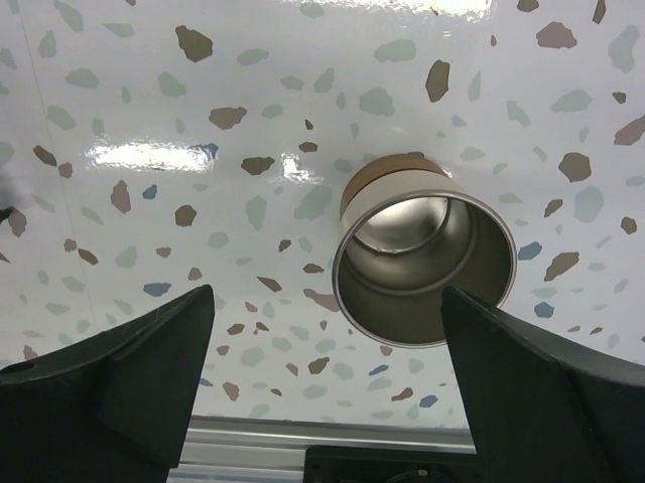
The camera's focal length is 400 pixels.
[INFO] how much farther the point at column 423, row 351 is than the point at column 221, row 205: 5.3 centimetres
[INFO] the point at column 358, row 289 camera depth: 20.2 centimetres
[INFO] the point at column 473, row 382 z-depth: 11.7 centimetres
